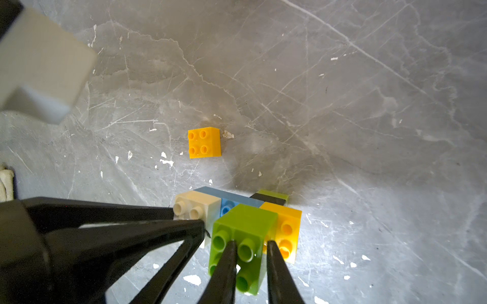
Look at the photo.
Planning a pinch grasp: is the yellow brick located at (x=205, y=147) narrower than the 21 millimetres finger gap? No.
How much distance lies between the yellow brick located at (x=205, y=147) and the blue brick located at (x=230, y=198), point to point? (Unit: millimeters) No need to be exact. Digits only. 67
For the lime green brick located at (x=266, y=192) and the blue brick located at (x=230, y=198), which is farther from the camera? lime green brick
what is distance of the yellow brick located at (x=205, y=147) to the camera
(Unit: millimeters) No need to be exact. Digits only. 179
